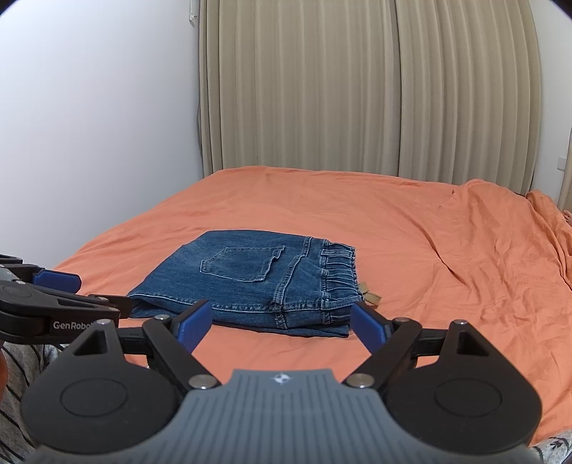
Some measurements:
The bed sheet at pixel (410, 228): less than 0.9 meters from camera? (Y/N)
Y
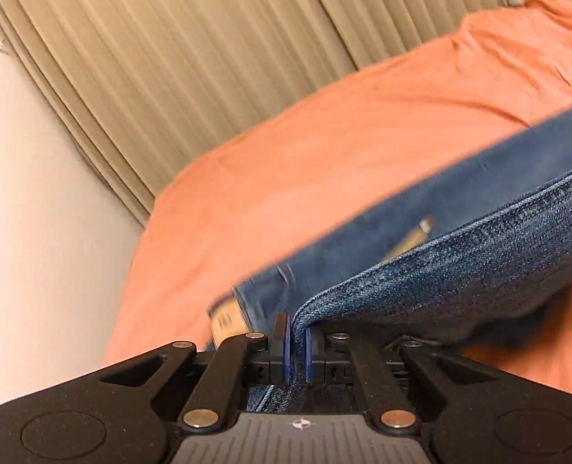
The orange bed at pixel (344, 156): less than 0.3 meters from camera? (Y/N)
N
